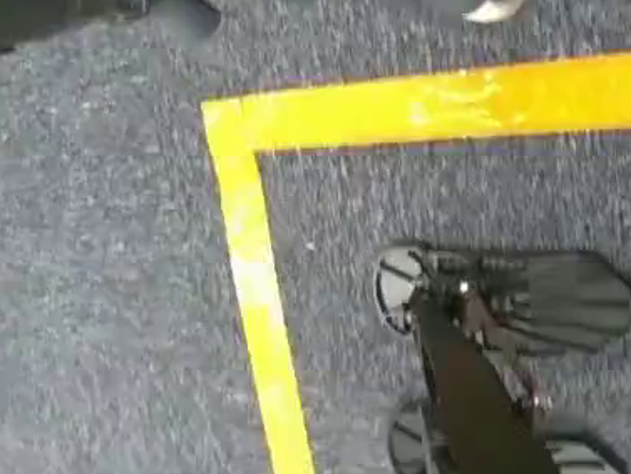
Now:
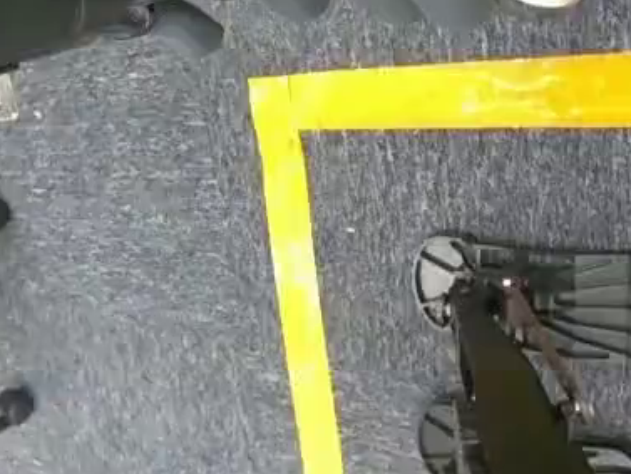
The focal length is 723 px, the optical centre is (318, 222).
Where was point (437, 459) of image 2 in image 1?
[408, 467]
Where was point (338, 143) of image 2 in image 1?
[294, 161]
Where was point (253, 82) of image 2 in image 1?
[206, 106]
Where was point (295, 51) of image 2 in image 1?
[246, 73]
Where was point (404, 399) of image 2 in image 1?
[372, 410]
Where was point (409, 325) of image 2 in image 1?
[372, 336]
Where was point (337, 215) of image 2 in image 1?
[296, 232]
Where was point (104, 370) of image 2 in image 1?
[70, 403]
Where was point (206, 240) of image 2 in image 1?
[168, 265]
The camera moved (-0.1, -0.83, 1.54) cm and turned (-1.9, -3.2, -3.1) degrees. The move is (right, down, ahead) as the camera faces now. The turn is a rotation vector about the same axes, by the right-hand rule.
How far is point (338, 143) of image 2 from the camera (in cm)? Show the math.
In image 1: (294, 161)
Lens distortion: small
Corrected for the turn = (294, 161) rotated by (1.9, 3.2, 3.1) degrees = (338, 137)
Shift in y = 137 - 143 = -6 px, too small to triangulate
Depth ≈ 84.3 cm
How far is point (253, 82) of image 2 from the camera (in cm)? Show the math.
In image 1: (206, 106)
Lens distortion: small
Corrected for the turn = (206, 106) rotated by (1.9, 3.2, 3.1) degrees = (254, 77)
Shift in y = 77 - 82 = -5 px, too small to triangulate
Depth ≈ 89.1 cm
